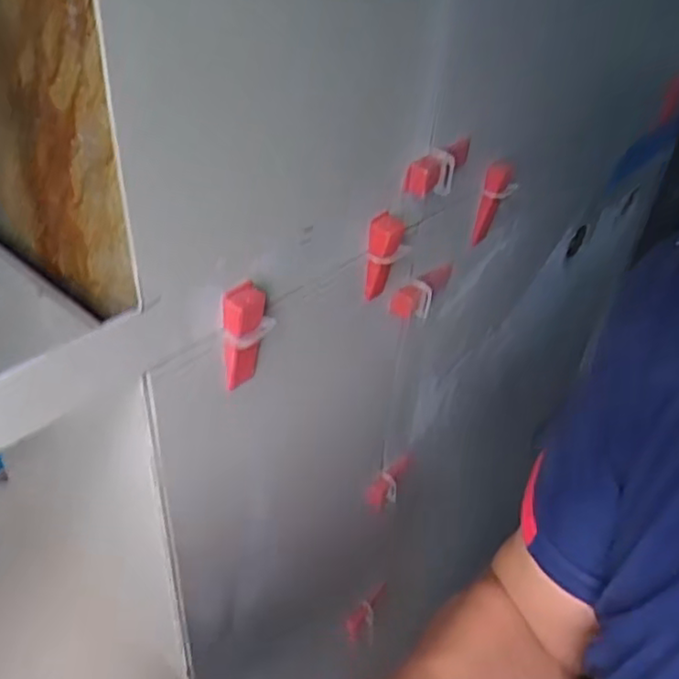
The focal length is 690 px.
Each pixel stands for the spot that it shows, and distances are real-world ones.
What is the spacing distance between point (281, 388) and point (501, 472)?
38.8 centimetres

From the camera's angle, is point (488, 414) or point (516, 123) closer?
point (516, 123)

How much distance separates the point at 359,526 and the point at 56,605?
32.4 centimetres

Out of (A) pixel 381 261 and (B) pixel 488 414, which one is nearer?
(A) pixel 381 261

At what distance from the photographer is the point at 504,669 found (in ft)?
1.26

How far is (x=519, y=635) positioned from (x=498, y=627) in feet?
0.05

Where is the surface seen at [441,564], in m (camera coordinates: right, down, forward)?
(0.131, 0.288, 0.890)

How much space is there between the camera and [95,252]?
0.41 metres

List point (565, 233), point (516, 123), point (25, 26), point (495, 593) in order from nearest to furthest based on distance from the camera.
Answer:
1. point (25, 26)
2. point (495, 593)
3. point (516, 123)
4. point (565, 233)

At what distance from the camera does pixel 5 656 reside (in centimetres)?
68.2

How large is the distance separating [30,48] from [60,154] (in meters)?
0.06

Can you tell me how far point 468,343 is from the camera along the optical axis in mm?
725

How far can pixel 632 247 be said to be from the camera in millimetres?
981

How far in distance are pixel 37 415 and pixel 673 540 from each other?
0.925 ft

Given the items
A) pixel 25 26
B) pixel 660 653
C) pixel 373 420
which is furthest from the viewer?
pixel 373 420

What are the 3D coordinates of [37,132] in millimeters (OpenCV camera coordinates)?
(-173, -119, 398)

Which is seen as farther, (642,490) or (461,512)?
(461,512)

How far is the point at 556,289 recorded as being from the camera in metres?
0.86

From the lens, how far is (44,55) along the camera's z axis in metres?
0.35

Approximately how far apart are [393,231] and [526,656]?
274 mm

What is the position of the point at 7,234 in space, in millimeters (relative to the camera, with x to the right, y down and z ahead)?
(-236, -74, 493)

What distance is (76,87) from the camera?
34.2 centimetres

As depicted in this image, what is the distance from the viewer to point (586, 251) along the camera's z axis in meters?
0.88
